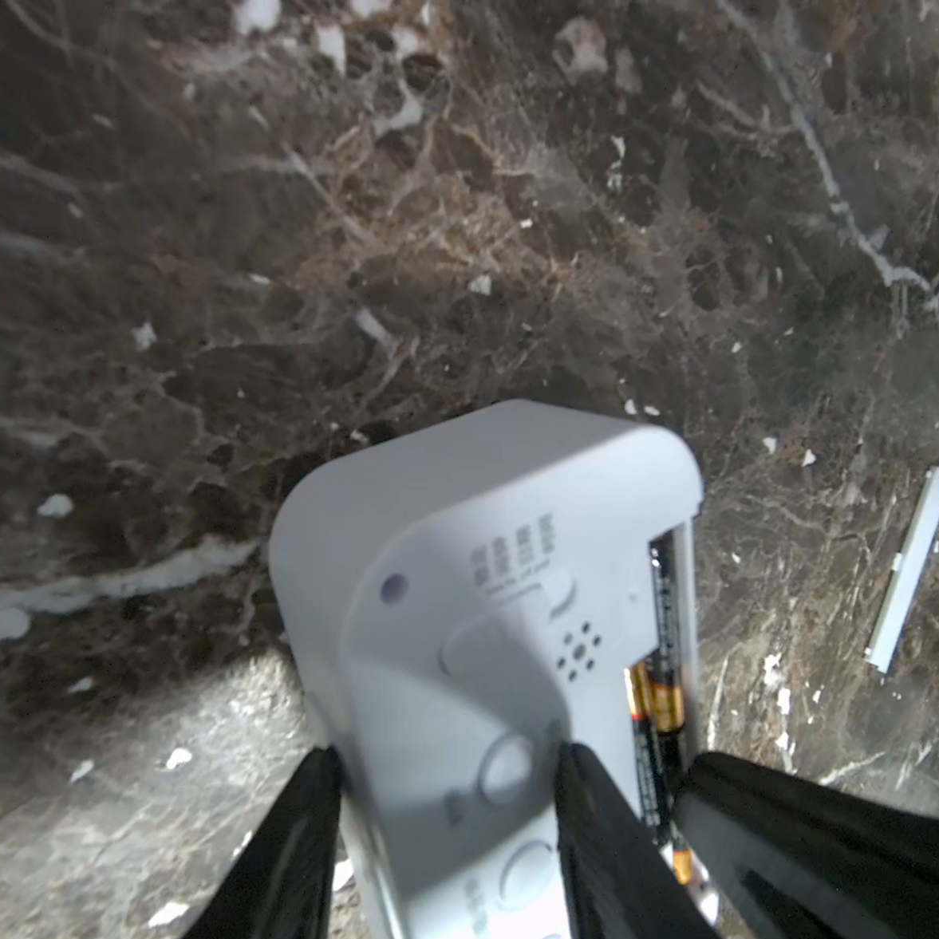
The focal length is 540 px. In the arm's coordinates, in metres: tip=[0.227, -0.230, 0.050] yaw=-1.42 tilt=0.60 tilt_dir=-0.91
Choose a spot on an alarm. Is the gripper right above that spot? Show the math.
Alarm: pixel (474, 540)
Spot straight below the gripper: (439, 769)
Gap right in the image ≈ 0.000 m
Gap up in the image ≈ 0.044 m
Image right, in the arm's axes = (cos(yaw), sin(yaw)) = (cos(-1.42), sin(-1.42)) = (0.150, -0.989)
Image up, in the arm's axes = (-sin(yaw), cos(yaw)) = (0.989, 0.150)
Move = gap right × image right + gap up × image up = 0.000 × (0.150, -0.989) + 0.044 × (0.989, 0.150) = (0.044, 0.007) m
Target = tip + move = (0.227, -0.230) + (0.044, 0.007) = (0.271, -0.223) m
Length of the move = √(0.044² + 0.007²) = 0.045 m
Lined up (within 0.02 m)? 0.045 ≥ 0.02, so no
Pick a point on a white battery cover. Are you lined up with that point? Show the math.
White battery cover: pixel (911, 570)
Spot straight below the gripper: (439, 769)
Gap right in the image ≈ 0.288 m
Gap up in the image ≈ -0.031 m, after correcting for the viewing angle (in raw pixels, the point is above the landing spot)
Image right, in the arm's axes = (cos(yaw), sin(yaw)) = (cos(-1.42), sin(-1.42)) = (0.150, -0.989)
Image up, in the arm's axes = (-sin(yaw), cos(yaw)) = (0.989, 0.150)
Move = gap right × image right + gap up × image up = 0.288 × (0.150, -0.989) + (-0.031) × (0.989, 0.150) = (0.013, -0.289) m
Target = tip + move = (0.227, -0.230) + (0.013, -0.289) = (0.240, -0.519) m
Length of the move = √(0.013² + (-0.289)²) = 0.289 m
Lined up (within 0.02 m)? 0.289 ≥ 0.02, so no
